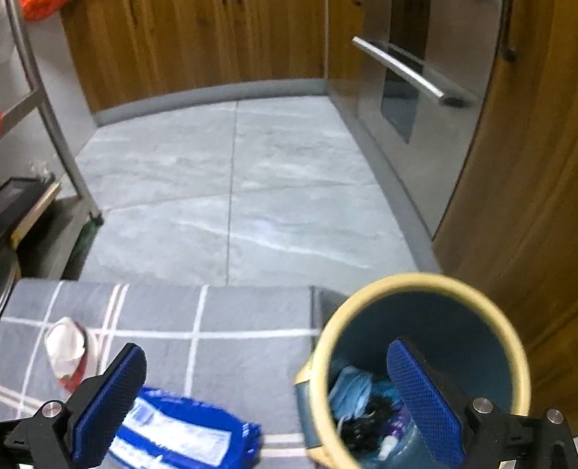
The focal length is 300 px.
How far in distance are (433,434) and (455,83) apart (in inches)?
20.87

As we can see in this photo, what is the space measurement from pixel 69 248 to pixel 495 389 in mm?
893

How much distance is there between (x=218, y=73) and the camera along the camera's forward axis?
1248 mm

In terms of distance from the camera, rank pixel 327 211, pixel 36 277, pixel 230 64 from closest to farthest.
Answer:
1. pixel 36 277
2. pixel 327 211
3. pixel 230 64

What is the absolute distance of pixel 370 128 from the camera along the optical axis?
87.2cm

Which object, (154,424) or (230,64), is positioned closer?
(154,424)

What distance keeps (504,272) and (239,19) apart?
132.7 cm

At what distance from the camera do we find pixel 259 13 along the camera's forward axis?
1055 mm

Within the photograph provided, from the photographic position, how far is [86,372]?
26.5 centimetres

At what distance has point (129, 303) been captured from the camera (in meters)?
0.347

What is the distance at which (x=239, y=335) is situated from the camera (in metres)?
0.320

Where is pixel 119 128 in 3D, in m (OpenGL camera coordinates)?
(-0.838, 0.555, -1.276)

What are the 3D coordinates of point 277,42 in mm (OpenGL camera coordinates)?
(-35, 877, -1171)

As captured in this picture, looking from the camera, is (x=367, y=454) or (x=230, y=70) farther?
(x=230, y=70)

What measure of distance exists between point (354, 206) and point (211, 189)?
42.1 centimetres

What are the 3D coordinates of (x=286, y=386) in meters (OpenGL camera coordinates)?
(-0.001, -0.154, -0.278)

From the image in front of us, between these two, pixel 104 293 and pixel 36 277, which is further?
pixel 36 277

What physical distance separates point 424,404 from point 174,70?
1507mm

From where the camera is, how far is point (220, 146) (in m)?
1.059

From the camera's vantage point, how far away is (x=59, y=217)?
0.652 metres

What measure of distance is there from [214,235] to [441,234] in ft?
1.742

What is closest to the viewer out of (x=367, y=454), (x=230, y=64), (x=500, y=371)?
(x=500, y=371)

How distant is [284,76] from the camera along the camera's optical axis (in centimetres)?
130.4
